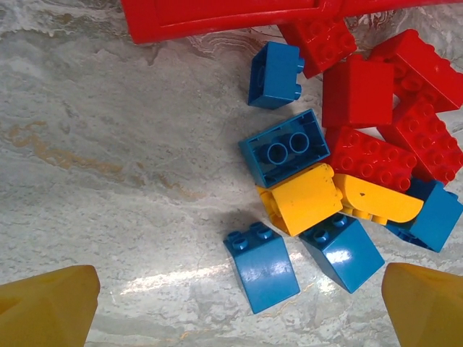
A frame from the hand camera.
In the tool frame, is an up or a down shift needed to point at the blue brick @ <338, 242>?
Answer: Down
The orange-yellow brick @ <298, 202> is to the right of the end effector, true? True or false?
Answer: True
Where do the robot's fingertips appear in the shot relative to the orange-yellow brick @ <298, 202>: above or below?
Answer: Below
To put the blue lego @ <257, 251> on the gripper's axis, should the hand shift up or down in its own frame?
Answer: Down
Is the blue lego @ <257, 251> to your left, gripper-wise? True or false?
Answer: False
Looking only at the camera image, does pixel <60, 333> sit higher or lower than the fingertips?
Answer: Lower
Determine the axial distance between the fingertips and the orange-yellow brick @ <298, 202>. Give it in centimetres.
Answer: Approximately 7.6 centimetres
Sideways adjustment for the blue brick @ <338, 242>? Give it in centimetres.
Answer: Right by 6.2 centimetres
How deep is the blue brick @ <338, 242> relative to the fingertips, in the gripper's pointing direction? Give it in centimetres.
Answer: Approximately 7.3 centimetres
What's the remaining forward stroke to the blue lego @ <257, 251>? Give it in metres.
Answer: Approximately 0.060 metres
